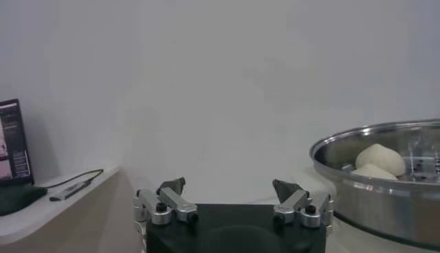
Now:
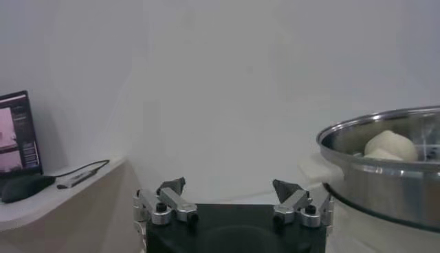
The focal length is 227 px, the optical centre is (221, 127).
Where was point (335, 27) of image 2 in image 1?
[327, 39]
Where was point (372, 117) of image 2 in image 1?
[362, 130]
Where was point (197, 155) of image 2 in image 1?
[192, 164]
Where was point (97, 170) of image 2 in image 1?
[91, 181]
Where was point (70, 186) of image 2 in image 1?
[63, 198]
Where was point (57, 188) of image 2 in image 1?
[49, 200]
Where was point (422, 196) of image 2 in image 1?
[409, 213]
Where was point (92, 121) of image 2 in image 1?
[85, 130]
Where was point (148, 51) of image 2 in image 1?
[143, 60]
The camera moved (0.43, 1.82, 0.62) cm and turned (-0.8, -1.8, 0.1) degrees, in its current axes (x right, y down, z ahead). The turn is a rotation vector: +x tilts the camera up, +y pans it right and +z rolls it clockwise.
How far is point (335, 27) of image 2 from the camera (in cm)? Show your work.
In image 1: (327, 39)
Lens distortion: small
Corrected for the turn = (327, 39) rotated by (0.8, 1.8, -0.1) degrees = (336, 34)
Parallax in y = 34 - 27 = 7 px, too small to triangulate
Depth ≈ 61.7 cm
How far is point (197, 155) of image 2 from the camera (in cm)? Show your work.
In image 1: (192, 164)
Lens distortion: small
Corrected for the turn = (192, 164) rotated by (0.8, 1.8, -0.1) degrees = (199, 161)
Parallax in y = 161 - 155 = 6 px, too small to triangulate
Depth ≈ 69.6 cm
